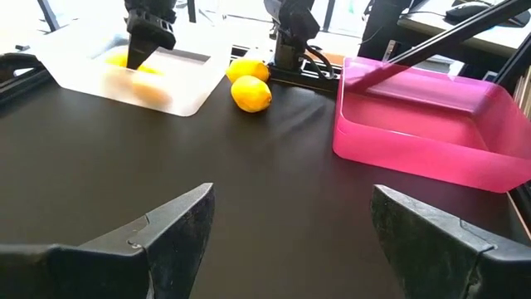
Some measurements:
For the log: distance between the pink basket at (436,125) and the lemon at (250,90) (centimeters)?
31.2
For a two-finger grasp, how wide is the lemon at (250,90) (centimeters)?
5.5
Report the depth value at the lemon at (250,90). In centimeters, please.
39.4
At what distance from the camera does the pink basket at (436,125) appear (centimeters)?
44.2
